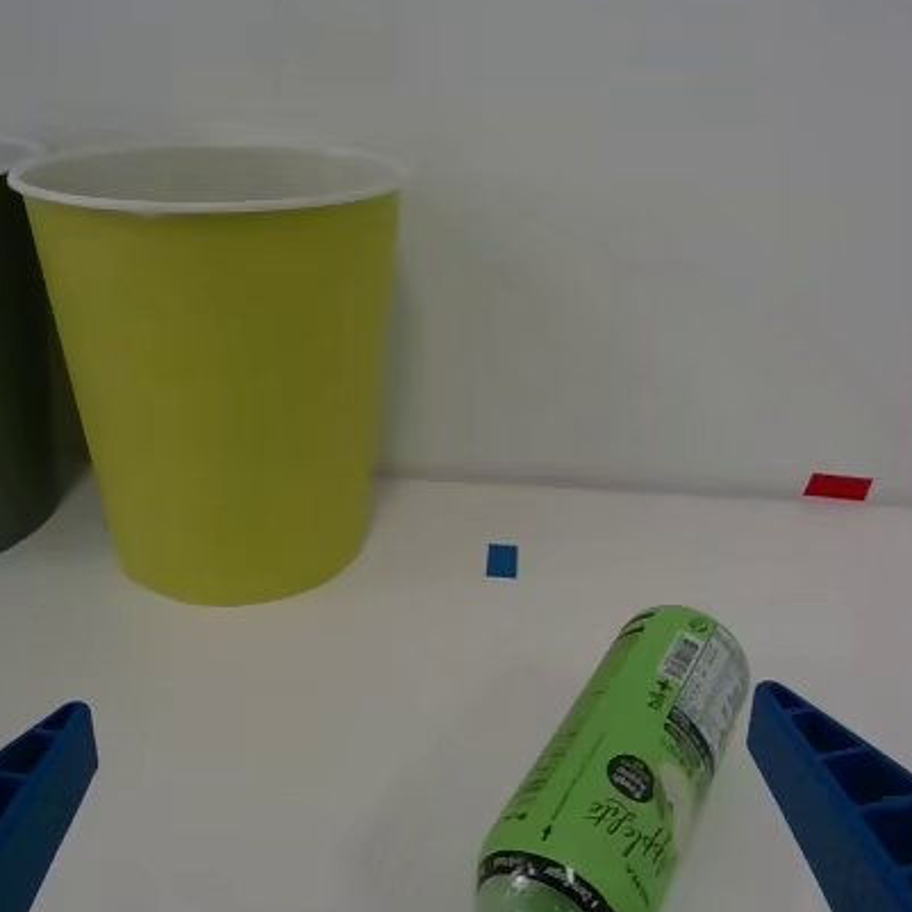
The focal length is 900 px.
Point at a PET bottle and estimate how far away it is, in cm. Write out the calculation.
Location: (622, 803)
Edge pixels: (512, 797), (673, 869)
Size in the image = sqrt((673 - 512)^2 + (869 - 797)^2) = 176 px
Real size ≈ 6.1 cm
Depth = focal length * real size / size in the image = 900 * 6.1 / 176 = 31.2 cm
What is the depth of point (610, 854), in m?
0.295
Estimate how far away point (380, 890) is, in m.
0.346
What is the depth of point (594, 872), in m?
0.289
